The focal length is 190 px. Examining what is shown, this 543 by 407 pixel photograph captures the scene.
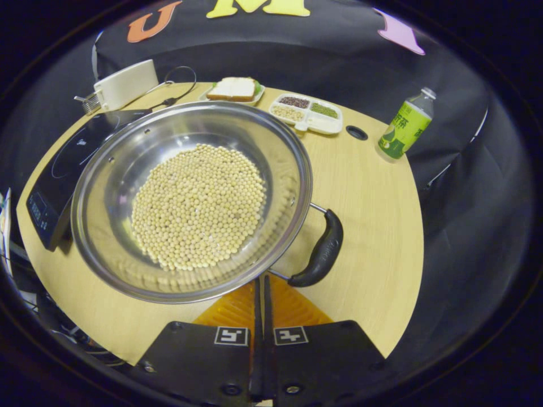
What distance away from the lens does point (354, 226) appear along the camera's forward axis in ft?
0.77

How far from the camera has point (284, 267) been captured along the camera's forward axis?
196 millimetres

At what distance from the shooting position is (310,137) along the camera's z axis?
0.33 metres

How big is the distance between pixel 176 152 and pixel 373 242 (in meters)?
0.32

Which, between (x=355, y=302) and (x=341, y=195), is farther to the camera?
(x=341, y=195)

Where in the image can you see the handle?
[321, 249]

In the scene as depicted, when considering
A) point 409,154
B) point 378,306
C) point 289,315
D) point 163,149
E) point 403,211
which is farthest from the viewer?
point 409,154

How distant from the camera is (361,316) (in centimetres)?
16.6

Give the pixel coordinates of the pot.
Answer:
[190, 198]

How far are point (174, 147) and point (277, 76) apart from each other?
0.51m

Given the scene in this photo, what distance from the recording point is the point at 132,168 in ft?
0.68

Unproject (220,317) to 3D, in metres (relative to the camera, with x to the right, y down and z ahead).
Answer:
(-0.027, 0.073, 0.081)

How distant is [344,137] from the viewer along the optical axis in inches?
13.78

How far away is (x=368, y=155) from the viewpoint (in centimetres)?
32.8

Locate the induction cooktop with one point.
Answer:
(60, 169)

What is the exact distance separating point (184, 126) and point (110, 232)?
0.20 m

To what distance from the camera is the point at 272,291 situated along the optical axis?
0.378 ft

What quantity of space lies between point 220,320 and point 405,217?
12.64 inches

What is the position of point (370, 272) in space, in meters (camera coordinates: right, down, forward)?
(0.134, 0.103, 0.201)

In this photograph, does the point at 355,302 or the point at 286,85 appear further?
the point at 286,85
